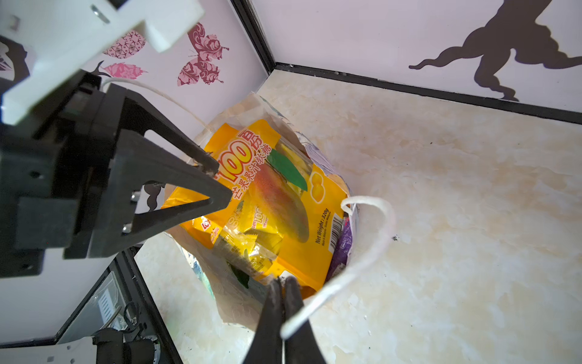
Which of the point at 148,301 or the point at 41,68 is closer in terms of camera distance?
the point at 41,68

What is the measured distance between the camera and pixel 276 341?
6.1cm

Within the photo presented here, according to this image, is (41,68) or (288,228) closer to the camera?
(41,68)

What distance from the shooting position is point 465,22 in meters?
0.352

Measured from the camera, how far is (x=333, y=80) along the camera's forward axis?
0.571 meters

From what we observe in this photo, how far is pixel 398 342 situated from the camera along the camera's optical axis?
29.2cm

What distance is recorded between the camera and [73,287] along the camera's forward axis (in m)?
0.568

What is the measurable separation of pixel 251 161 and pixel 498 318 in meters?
0.370

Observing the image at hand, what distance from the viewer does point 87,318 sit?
1.801 ft

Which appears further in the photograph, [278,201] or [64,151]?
[278,201]

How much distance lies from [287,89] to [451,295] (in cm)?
57.8

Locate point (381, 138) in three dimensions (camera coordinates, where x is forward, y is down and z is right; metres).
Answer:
(0.438, -0.068, 0.213)

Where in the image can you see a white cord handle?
[376,246]

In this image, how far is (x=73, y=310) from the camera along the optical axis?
1.928 ft

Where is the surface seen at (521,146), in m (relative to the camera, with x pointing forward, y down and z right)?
(0.335, -0.040, 0.393)

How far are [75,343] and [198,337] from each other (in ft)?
0.621

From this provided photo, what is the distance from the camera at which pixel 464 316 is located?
0.278 meters

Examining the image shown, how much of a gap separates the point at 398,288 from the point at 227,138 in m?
0.330
